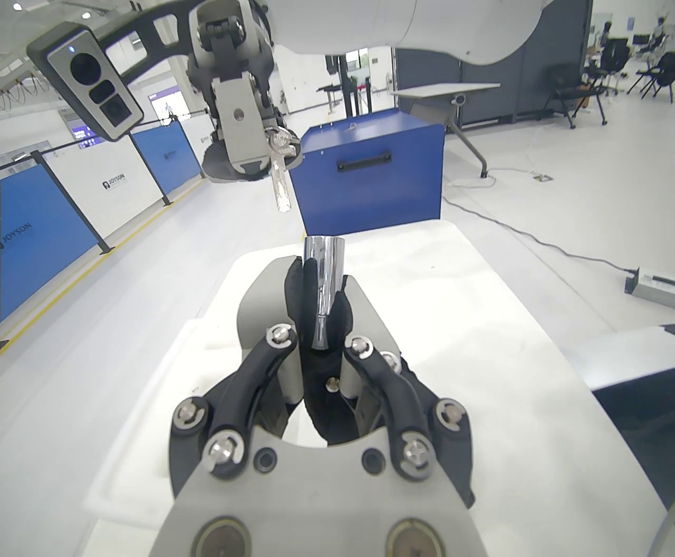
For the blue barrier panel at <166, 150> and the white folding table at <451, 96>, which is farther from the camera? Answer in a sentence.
The blue barrier panel is farther.
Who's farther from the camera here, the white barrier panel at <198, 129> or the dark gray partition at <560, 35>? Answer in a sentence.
The white barrier panel is deeper.
